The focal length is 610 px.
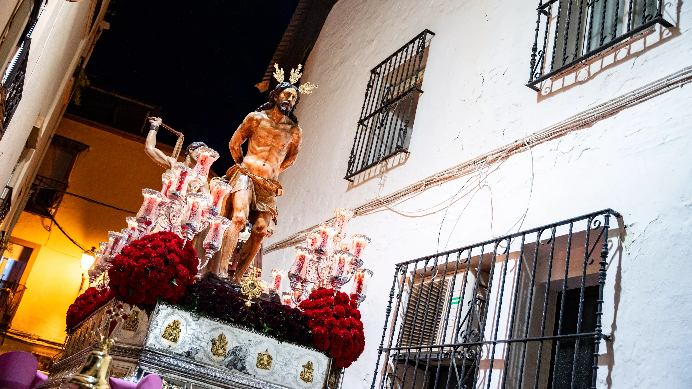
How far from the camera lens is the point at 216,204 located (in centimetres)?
445

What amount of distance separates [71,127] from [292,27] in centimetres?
623

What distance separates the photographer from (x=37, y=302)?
12602mm

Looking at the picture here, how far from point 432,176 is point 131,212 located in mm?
10167

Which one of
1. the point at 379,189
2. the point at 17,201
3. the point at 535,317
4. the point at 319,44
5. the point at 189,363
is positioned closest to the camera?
the point at 189,363

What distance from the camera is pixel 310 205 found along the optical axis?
28.5 ft

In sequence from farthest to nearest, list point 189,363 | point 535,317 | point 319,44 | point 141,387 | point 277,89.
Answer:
point 319,44 → point 277,89 → point 535,317 → point 189,363 → point 141,387

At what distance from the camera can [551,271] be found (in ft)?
14.9

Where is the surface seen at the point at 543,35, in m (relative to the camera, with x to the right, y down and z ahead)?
(1.78, -1.43, 5.46)

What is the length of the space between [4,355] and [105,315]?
2.54 meters

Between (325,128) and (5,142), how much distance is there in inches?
210

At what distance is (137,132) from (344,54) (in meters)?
7.39

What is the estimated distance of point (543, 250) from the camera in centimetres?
459

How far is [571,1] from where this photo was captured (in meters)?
5.42

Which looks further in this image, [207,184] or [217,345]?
[207,184]

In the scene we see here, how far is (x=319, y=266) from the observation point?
16.3 ft

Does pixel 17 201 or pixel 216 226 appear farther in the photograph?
pixel 17 201

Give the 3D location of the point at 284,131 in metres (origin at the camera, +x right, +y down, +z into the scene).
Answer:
(-0.55, -0.56, 5.43)

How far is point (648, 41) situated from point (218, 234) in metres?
3.38

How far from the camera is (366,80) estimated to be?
873 centimetres

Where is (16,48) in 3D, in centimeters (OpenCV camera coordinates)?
(-198, -88, 366)

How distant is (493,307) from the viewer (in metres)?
4.72
